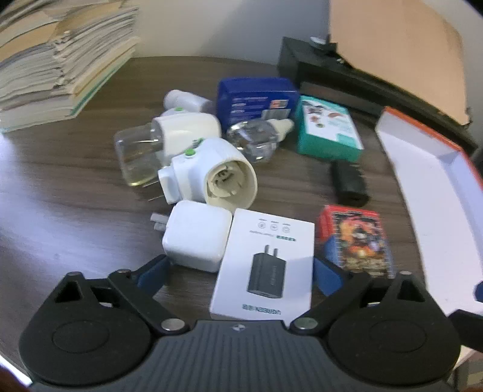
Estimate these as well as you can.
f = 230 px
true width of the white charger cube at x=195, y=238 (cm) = 4
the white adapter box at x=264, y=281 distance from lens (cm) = 12
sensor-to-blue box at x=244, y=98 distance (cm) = 21
